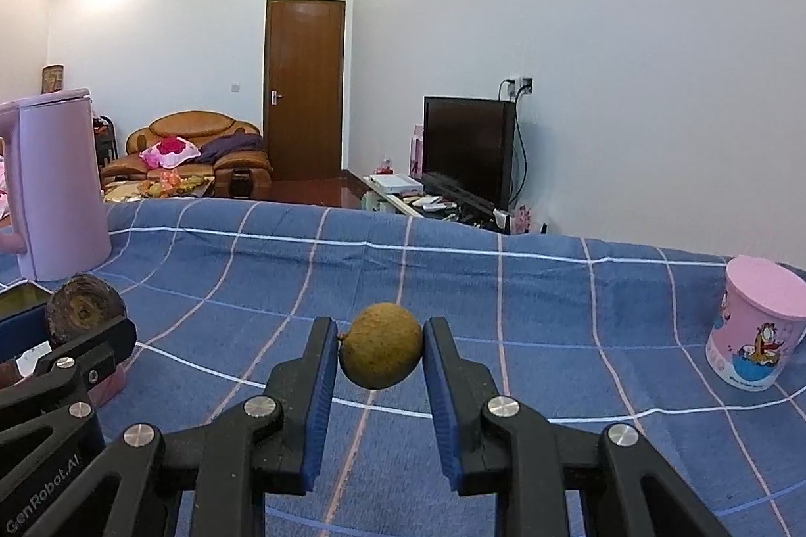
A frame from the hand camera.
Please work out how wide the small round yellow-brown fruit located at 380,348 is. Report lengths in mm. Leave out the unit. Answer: 26
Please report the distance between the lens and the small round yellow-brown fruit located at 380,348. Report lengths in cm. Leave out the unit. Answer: 10.9
